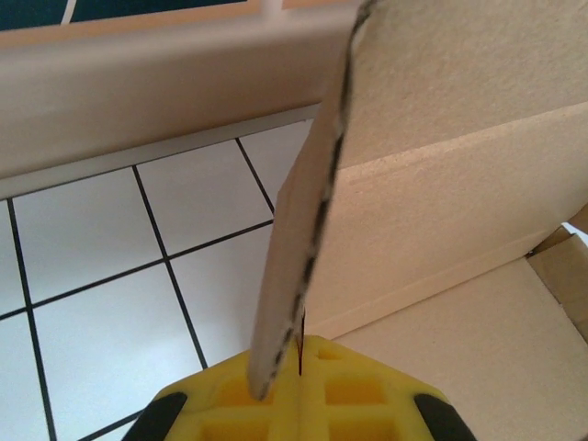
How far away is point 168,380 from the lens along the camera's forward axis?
9.94 inches

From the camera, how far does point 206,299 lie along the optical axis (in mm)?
283

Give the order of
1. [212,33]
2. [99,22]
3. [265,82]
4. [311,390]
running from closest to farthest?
[311,390] < [99,22] < [212,33] < [265,82]

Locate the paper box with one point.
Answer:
(441,184)

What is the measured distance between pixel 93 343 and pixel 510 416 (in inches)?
11.96

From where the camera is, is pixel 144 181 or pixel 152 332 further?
pixel 144 181

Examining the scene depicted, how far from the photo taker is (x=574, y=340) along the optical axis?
282 millimetres

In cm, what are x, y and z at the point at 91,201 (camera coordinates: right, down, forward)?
(-17.0, -1.8, 30.6)

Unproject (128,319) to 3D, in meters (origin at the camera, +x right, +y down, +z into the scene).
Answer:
(-0.121, 0.071, 0.267)

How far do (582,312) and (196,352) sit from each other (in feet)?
0.989

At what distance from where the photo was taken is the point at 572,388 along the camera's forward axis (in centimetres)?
27.0

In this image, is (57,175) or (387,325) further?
(57,175)

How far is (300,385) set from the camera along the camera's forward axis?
6.7 centimetres

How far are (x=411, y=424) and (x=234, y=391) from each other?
3.3 centimetres

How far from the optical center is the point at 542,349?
27.2 centimetres

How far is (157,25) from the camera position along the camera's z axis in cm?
26.9

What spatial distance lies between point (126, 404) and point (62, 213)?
16.1 cm

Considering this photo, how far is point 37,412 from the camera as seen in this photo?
0.232m
